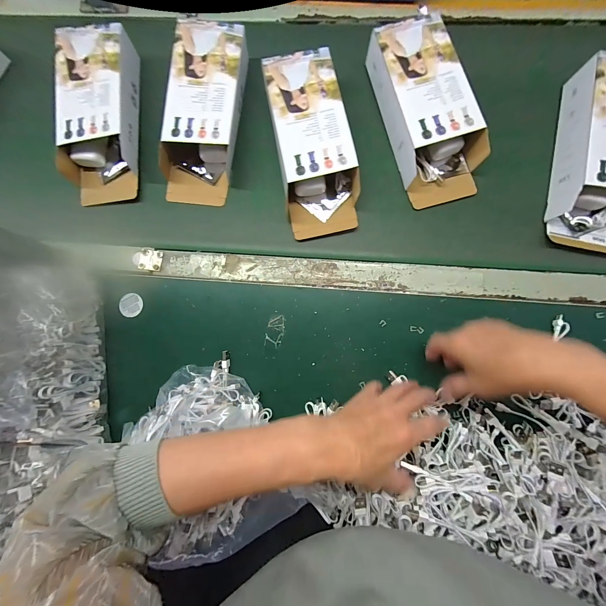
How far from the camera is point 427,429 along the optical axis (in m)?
0.269

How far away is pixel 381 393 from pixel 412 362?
9.1 centimetres

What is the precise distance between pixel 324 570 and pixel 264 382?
0.196 meters

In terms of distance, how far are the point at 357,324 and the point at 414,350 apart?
8.3 centimetres

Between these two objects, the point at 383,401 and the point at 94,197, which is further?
the point at 94,197

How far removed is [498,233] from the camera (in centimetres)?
40.1

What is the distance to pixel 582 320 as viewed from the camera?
0.361 metres

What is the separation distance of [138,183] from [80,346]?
9.91 inches

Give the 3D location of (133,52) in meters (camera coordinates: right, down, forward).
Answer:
(-0.255, -0.377, 0.411)

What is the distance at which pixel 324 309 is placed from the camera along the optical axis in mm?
381

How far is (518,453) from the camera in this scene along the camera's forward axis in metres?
0.309

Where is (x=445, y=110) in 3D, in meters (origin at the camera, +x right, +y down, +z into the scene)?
(0.190, -0.257, 0.365)

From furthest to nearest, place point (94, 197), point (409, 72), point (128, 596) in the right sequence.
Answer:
point (94, 197) > point (409, 72) > point (128, 596)

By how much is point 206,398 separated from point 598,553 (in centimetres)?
46.6

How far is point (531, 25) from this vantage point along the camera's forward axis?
0.421 m

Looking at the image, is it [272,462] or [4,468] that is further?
[4,468]

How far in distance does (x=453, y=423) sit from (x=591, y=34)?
616 millimetres

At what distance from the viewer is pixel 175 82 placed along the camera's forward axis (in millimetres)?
382

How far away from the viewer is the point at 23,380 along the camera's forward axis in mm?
296

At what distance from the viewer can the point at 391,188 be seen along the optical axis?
0.410 meters

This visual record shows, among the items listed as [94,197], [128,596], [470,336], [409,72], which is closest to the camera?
[128,596]

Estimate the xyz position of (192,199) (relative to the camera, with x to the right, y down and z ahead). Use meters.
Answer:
(-0.171, -0.160, 0.423)

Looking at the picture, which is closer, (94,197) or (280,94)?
(280,94)
